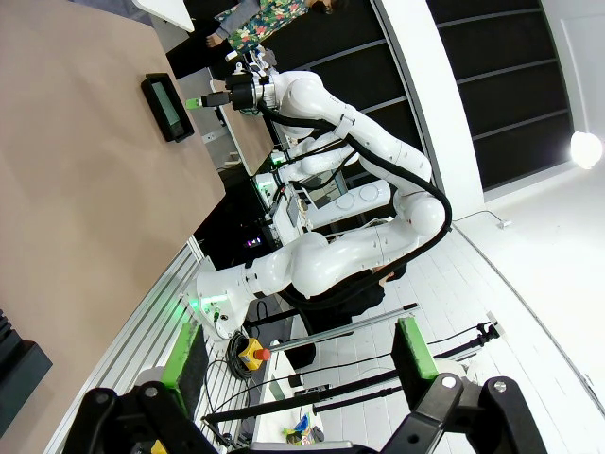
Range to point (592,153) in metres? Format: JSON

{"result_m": 2.02}

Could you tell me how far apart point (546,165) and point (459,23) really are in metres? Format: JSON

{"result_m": 2.72}

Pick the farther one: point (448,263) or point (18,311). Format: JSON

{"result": "point (448,263)"}

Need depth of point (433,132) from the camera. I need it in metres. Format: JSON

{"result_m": 4.22}

